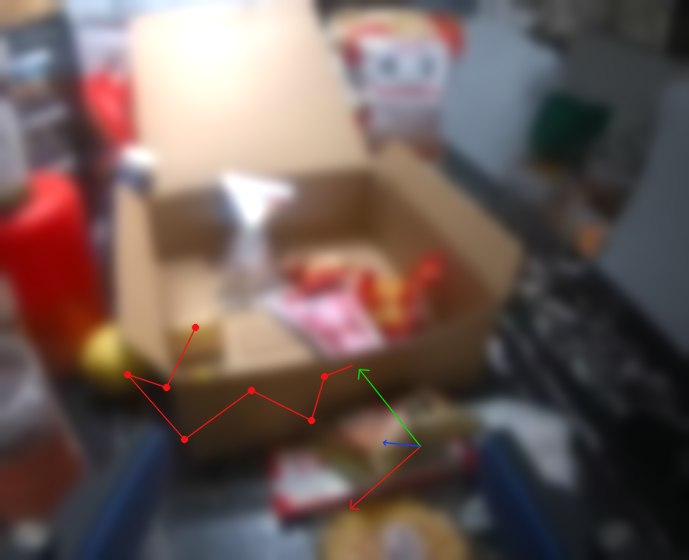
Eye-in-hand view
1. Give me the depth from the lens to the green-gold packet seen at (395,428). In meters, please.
0.295 metres
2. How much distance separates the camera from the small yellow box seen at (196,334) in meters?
0.388 metres
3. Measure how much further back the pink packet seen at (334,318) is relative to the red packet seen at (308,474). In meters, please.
0.110 metres
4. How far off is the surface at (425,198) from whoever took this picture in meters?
0.450 metres
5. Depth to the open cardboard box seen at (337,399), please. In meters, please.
0.335 metres
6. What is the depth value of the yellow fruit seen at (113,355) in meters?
0.346 metres
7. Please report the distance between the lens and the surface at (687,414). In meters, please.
0.380 metres
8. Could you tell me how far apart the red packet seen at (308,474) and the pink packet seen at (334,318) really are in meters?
0.146 metres
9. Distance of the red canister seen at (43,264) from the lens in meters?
0.316 metres
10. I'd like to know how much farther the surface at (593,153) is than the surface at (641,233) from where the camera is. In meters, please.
1.234 metres
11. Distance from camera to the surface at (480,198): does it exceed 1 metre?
No
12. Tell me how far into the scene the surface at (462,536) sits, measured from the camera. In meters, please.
0.294 metres
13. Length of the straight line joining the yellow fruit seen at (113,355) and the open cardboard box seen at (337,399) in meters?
0.168 metres
